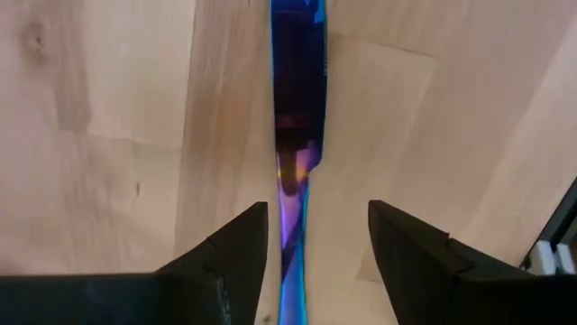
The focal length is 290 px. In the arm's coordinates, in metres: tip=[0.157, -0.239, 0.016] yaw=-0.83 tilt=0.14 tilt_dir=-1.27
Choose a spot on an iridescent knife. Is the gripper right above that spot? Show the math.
Iridescent knife: pixel (297, 135)
Spot straight below the gripper: (309, 194)
Error right in the picture ≈ -0.005 m
Error up in the picture ≈ 0.027 m
Picture right, in the arm's axes = (cos(yaw), sin(yaw)) = (cos(-0.83), sin(-0.83)) = (0.675, -0.738)
Picture up, in the arm's axes = (-sin(yaw), cos(yaw)) = (0.738, 0.675)
Move = error right * picture right + error up * picture up = -0.005 * (0.675, -0.738) + 0.027 * (0.738, 0.675) = (0.017, 0.022) m
Goal = tip + move = (0.157, -0.239) + (0.017, 0.022) = (0.174, -0.217) m
Length of the move = sqrt(0.017^2 + 0.022^2) = 0.028 m
Lined up (within 0.02 m)? 0.028 >= 0.02, so no
